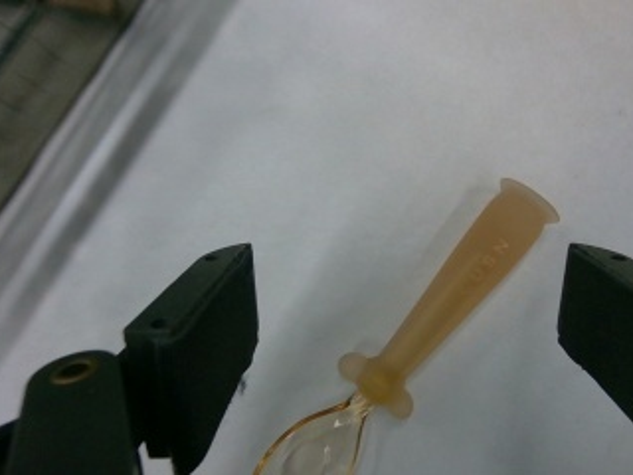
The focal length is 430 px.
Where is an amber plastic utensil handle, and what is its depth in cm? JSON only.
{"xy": [495, 244], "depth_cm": 14.0}
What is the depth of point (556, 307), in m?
0.14
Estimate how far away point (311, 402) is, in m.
0.14
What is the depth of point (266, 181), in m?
0.14
